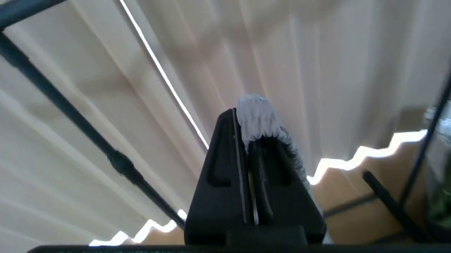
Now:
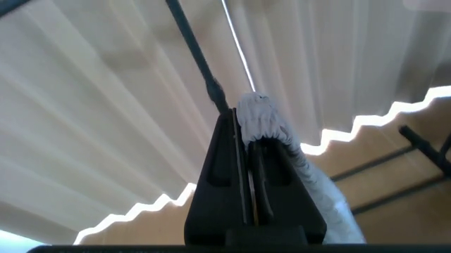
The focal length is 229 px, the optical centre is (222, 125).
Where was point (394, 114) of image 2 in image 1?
[360, 159]
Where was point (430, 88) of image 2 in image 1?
[395, 134]
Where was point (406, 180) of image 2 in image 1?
[367, 233]
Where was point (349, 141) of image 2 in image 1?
[315, 184]
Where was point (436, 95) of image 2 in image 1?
[402, 140]
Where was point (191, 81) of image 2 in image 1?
[132, 129]
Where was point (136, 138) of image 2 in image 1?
[83, 179]
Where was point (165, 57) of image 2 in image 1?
[97, 109]
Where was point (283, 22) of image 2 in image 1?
[224, 75]
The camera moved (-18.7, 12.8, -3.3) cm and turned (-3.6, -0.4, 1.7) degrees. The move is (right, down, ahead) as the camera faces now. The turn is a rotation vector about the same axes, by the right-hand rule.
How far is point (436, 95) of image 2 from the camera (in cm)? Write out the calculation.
Same point in image 1: (402, 140)
Lens distortion: small
Without the rotation = (402, 140) rotated by (3.6, 0.4, -1.7) degrees = (404, 120)
Shift in x = 404 - 436 = -32 px
Pixels from centre = 404 - 222 = 182 px
Depth = (focal length * move right - pixels from centre * move ahead) / shift = (229 * (-18.7) - 182 * (-3.3)) / (-32) = (-4282.3 - (-600.6)) / (-32) = -3681.7 / (-32) = 115.1 cm
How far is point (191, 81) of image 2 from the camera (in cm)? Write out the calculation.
Same point in image 1: (132, 129)
Lens distortion: small
Without the rotation = (132, 129) rotated by (3.6, 0.4, -1.7) degrees = (134, 117)
Shift in x = 134 - 191 = -57 px
Pixels from centre = 134 - 222 = -88 px
Depth = (focal length * move right - pixels from centre * move ahead) / shift = (229 * (-18.7) - (-88) * (-3.3)) / (-57) = (-4282.3 - 290.4) / (-57) = -4572.7 / (-57) = 80.2 cm
